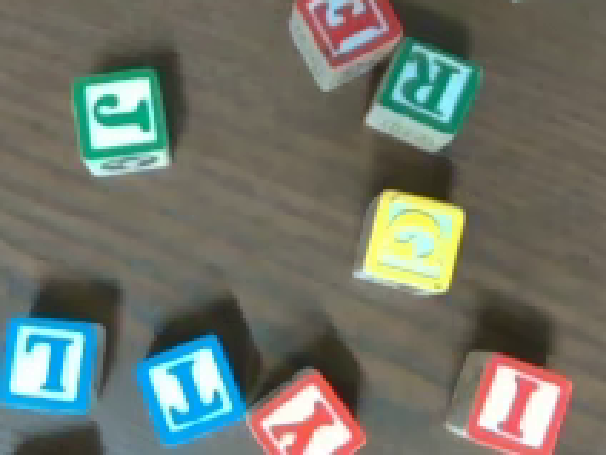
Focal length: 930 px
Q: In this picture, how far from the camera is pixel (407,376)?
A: approximately 35.0 cm
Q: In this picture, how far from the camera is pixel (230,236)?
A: approximately 35.0 cm
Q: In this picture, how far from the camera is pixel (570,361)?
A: approximately 35.6 cm
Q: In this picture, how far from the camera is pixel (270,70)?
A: approximately 35.9 cm
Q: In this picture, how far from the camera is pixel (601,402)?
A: approximately 35.5 cm
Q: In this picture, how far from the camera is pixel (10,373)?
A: approximately 30.7 cm
